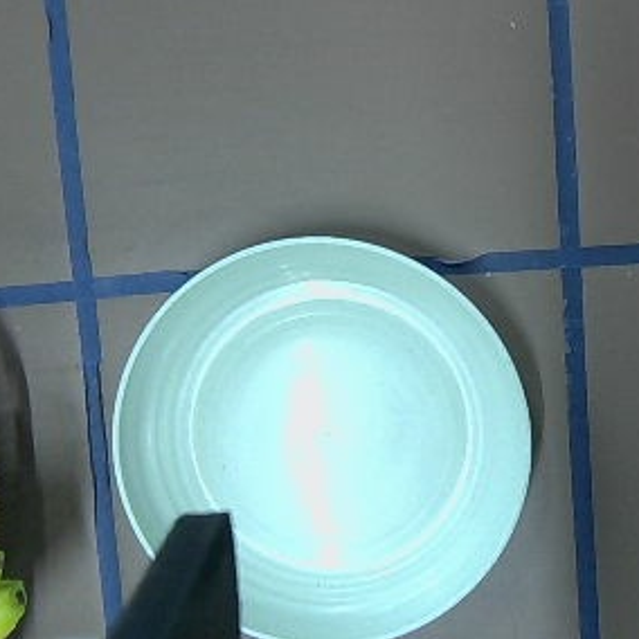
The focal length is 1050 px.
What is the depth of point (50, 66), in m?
0.51
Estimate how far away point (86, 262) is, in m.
0.51
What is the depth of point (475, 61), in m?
0.50
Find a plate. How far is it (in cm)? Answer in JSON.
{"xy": [322, 442], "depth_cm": 51.4}
